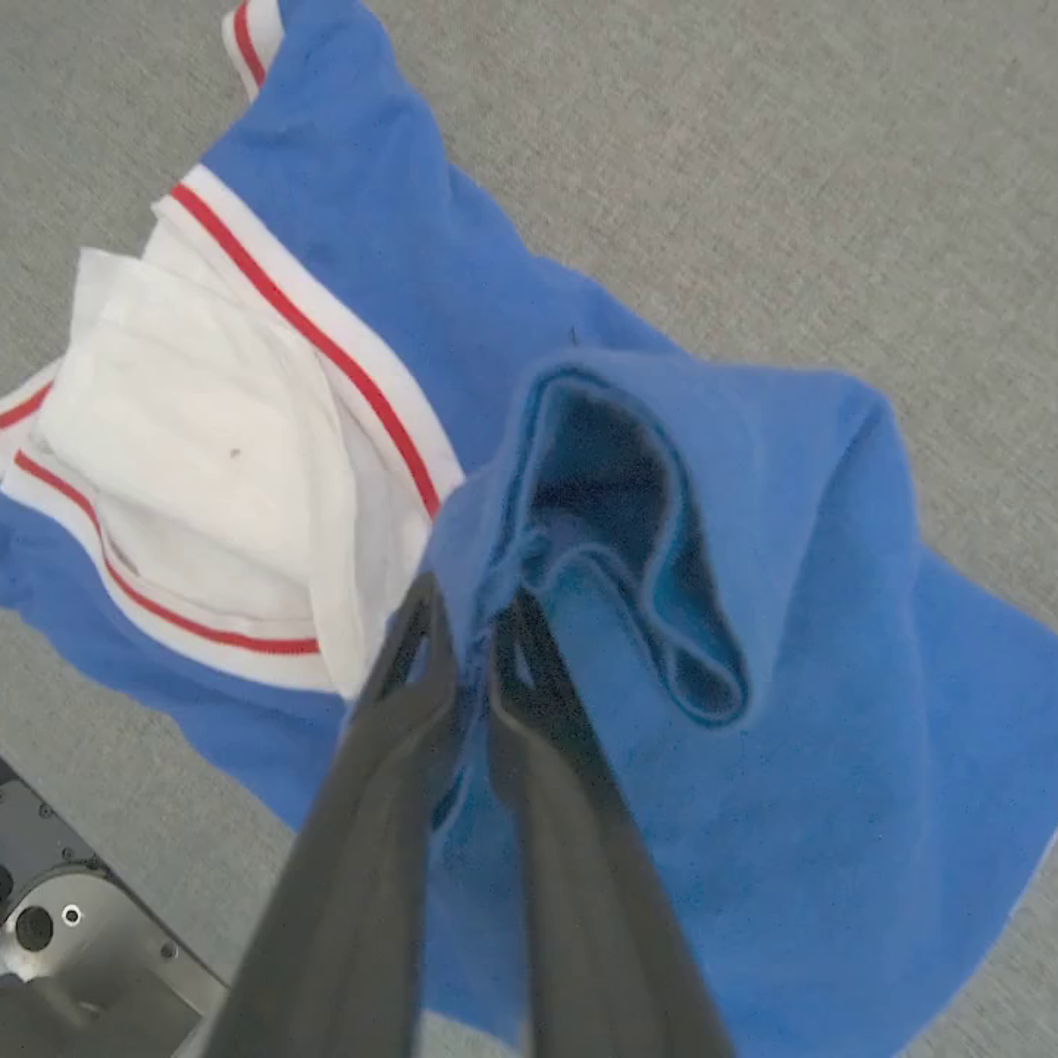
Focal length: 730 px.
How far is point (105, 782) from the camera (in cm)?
22.1
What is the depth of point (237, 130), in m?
0.186
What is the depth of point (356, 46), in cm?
18.7
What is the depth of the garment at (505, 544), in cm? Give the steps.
True size ≈ 27.0 cm
Opposite edges: (98, 252), (1012, 907)
Size in the image = sqrt((1012 - 98)^2 + (907 - 252)^2) = 1124 px
Depth = focal length * true size / size in the image = 730 * 27.0 / 1124 = 17.5 cm
